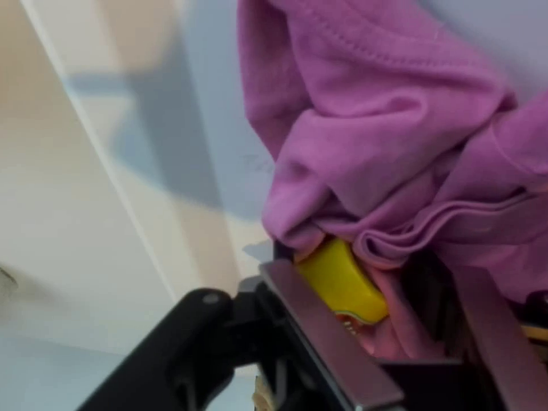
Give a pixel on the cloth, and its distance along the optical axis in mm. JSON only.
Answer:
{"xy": [392, 154], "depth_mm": 114}

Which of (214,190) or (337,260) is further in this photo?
(214,190)

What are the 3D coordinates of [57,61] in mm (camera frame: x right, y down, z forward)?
(-68, -45, 132)

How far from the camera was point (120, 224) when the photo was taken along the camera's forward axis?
43.9cm

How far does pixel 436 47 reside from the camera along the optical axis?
10.7 cm

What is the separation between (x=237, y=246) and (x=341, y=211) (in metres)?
0.09

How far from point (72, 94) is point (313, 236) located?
94mm

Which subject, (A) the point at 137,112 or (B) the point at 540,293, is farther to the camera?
(A) the point at 137,112

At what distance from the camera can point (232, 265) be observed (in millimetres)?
223

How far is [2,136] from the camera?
357 millimetres

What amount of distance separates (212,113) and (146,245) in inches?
3.29

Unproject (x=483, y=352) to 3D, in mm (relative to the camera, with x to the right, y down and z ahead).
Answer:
(45, 32, 90)

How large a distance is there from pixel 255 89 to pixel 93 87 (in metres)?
0.06

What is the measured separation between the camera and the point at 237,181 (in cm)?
17.8

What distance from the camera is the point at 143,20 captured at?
0.408ft

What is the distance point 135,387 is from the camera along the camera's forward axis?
8.0 cm

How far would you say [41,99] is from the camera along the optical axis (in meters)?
0.33

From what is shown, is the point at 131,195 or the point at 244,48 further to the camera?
the point at 131,195
